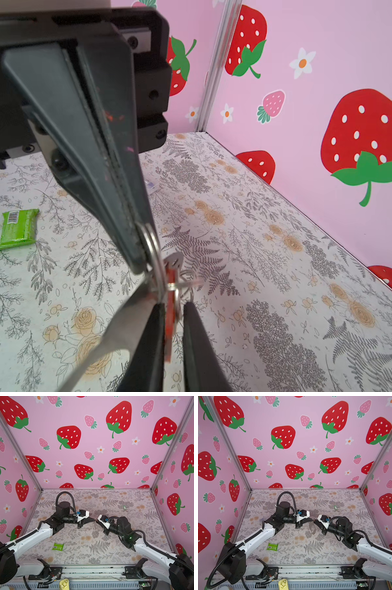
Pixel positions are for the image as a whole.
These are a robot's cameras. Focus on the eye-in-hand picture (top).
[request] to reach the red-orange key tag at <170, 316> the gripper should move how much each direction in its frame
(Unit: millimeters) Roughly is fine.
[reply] 0 mm left / 8 mm up / 5 mm back.
